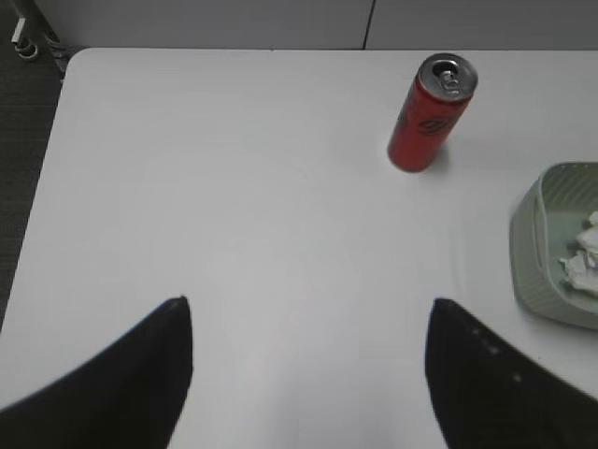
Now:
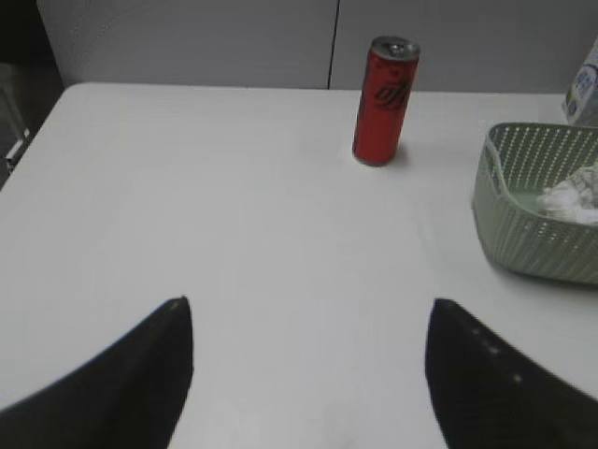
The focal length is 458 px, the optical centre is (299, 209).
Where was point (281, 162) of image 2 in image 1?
[312, 169]
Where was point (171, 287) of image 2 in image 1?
[215, 335]
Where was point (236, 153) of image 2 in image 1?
[265, 158]
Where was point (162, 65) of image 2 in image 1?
[173, 30]
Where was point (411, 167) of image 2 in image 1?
[452, 175]
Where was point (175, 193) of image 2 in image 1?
[206, 216]
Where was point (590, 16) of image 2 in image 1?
out of view
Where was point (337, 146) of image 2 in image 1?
[372, 144]
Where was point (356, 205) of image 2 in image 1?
[389, 229]
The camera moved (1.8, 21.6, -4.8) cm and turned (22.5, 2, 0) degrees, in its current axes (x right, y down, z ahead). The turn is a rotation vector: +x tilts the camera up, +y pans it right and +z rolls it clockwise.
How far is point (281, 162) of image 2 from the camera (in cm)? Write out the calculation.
Match in image 1: (312, 169)
Lens distortion: small
Corrected for the turn = (312, 169) rotated by (-22.5, -2, 0) degrees = (296, 353)
Parallax in y = 353 - 162 = 191 px
Pixels from centre = 353 - 209 = 144 px
Depth = (focal length × move down - pixels from centre × move ahead) / parallax = (458 × 21.6 - 144 × (-4.8)) / 191 = (9892.8 - (-691.2)) / 191 = 10584 / 191 = 55.4 cm
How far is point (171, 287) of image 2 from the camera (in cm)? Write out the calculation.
Match in image 1: (215, 335)
Lens distortion: small
Corrected for the turn = (215, 335) rotated by (-22.5, -2, 0) degrees = (177, 568)
Parallax in y = 568 - 287 = 281 px
Pixels from centre = 568 - 209 = 359 px
Depth = (focal length × move down - pixels from centre × move ahead) / parallax = (458 × 21.6 - 359 × (-4.8)) / 281 = (9892.8 - (-1723.2)) / 281 = 11616 / 281 = 41.3 cm
